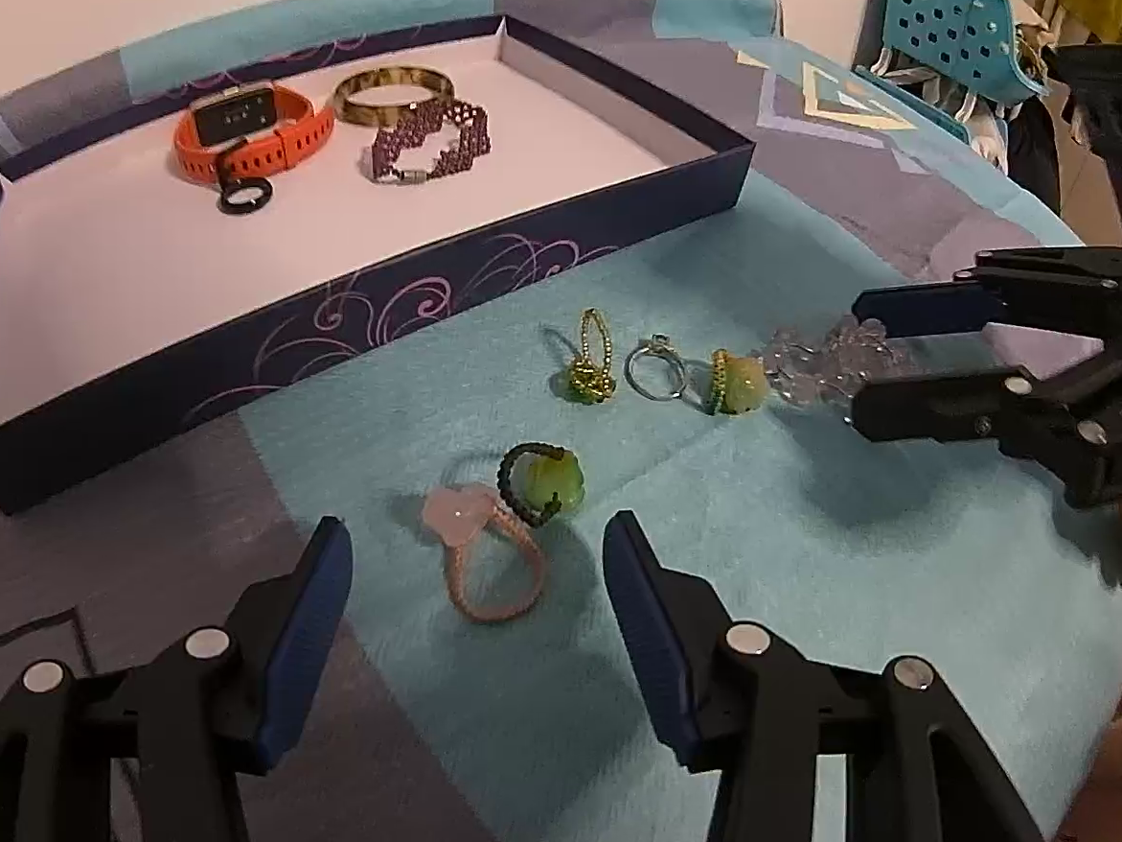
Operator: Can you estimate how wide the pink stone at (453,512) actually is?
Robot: about 1.6 cm
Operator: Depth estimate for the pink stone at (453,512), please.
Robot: about 13.7 cm
